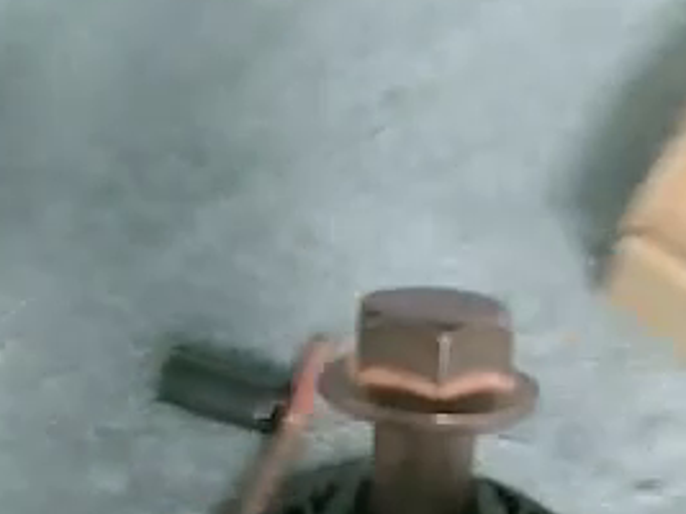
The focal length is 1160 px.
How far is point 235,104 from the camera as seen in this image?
1.258 ft

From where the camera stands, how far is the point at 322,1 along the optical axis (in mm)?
393

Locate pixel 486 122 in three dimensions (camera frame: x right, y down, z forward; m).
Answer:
(0.046, -0.044, 0.372)

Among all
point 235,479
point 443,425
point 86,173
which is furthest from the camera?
point 86,173

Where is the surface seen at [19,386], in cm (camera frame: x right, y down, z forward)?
(-9.5, 3.9, 35.9)

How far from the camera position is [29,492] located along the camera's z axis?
1.140ft

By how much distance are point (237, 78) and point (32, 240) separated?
8.2cm

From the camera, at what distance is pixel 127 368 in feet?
1.172

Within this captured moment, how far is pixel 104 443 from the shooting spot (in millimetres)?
350

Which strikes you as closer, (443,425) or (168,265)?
(443,425)

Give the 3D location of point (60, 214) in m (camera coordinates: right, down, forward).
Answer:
(-0.087, -0.013, 0.377)

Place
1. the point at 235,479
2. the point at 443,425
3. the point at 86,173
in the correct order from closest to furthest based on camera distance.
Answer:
the point at 443,425, the point at 235,479, the point at 86,173

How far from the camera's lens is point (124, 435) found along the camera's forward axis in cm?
35.0

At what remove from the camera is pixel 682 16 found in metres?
0.377

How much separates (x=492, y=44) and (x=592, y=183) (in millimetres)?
59

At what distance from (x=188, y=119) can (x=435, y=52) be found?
8.3 cm

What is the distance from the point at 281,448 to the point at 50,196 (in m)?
0.111

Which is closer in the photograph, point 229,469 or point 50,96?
point 229,469

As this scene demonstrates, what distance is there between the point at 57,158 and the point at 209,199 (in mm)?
51

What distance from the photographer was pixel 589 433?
335 mm

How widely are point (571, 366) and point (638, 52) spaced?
0.109 m

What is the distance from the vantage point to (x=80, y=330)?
1.190 feet
